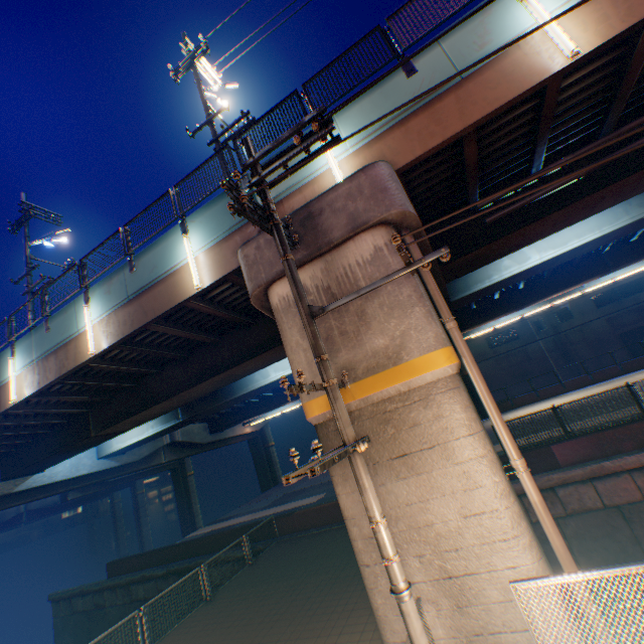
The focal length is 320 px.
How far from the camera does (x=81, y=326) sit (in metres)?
11.7

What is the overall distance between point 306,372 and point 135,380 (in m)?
11.9

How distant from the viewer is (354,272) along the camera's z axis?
6723 mm

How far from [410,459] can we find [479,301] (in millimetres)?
21970

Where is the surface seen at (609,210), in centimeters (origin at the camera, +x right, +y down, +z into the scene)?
(1156, -448, 1296)

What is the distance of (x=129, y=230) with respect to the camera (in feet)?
36.5

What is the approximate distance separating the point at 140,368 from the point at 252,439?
32.3 m

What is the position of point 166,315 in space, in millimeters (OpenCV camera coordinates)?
(-4945, -208, 10242)

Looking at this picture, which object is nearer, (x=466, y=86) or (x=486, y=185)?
(x=466, y=86)

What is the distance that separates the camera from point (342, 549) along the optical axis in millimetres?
12008

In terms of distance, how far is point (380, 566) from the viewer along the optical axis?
18.8 feet

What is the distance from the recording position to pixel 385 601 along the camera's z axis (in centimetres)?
562

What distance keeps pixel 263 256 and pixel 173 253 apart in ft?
13.8

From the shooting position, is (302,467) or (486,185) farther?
(486,185)

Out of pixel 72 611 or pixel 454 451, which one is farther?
pixel 72 611

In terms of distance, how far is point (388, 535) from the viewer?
4.15 meters

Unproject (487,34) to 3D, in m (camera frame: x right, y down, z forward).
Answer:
(3.61, -6.26, 7.02)

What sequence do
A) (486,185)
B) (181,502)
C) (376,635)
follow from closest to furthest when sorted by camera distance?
(376,635) < (486,185) < (181,502)

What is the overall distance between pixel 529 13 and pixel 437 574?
10952 mm

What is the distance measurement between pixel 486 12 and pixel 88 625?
116ft

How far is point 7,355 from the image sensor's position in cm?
1359

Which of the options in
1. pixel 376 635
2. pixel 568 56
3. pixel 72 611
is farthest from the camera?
pixel 72 611

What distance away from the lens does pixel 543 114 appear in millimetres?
7305
